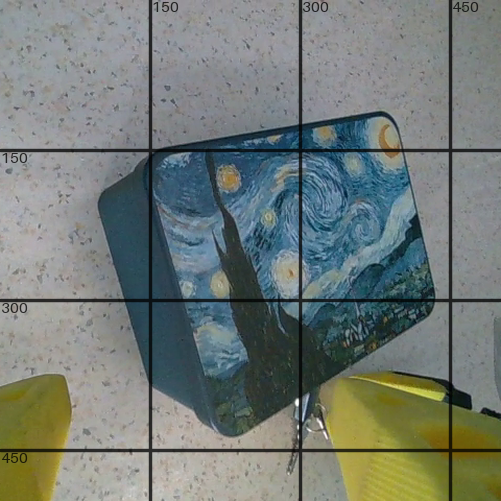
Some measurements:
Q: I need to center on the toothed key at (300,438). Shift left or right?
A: right
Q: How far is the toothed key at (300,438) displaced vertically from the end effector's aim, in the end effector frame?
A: 0.179 m down
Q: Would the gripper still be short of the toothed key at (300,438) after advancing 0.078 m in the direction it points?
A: yes
